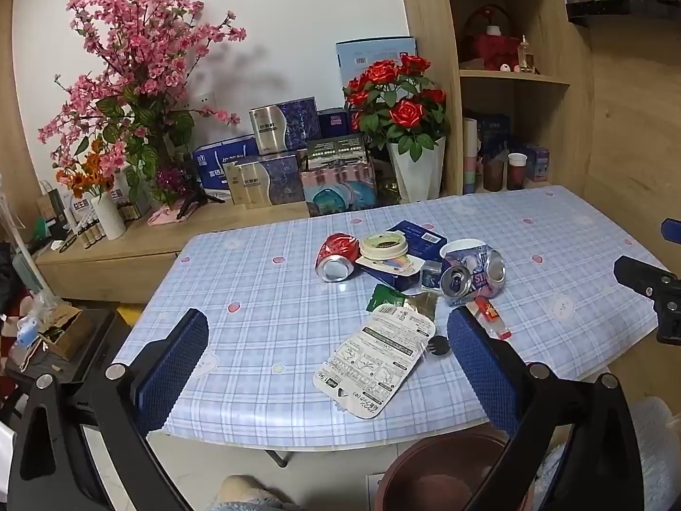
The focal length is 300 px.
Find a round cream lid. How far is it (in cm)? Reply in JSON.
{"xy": [384, 245], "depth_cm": 51.2}
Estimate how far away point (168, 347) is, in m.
0.08
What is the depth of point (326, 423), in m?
0.31
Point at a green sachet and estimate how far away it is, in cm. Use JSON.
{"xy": [384, 297], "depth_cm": 47.2}
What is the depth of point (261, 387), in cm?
36.6
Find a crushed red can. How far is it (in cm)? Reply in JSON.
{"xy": [337, 259], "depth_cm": 52.4}
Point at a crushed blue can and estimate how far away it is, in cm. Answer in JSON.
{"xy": [470, 273], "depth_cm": 42.6}
